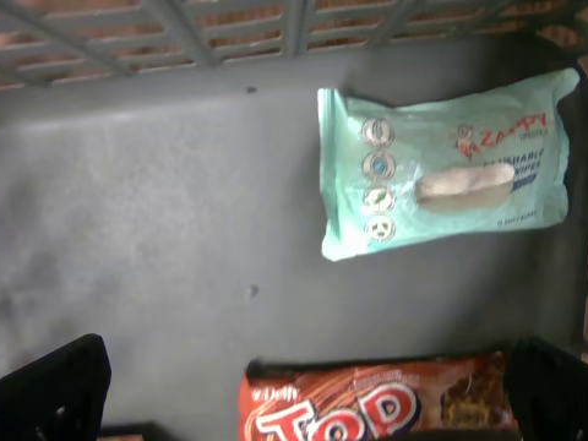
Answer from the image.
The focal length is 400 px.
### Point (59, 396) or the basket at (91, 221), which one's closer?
point (59, 396)

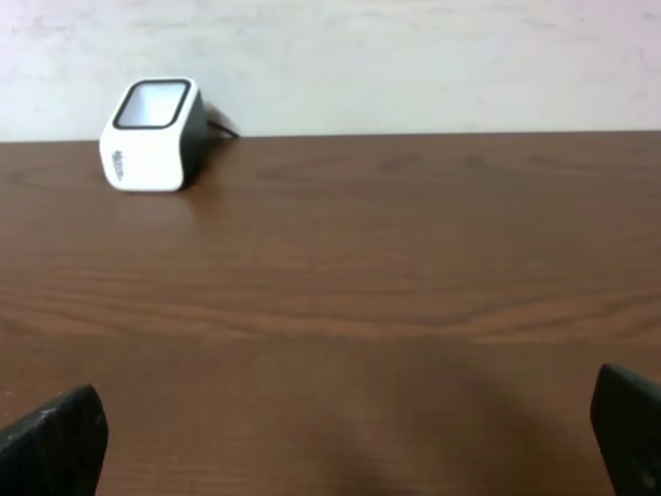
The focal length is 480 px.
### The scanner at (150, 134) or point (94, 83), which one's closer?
the scanner at (150, 134)

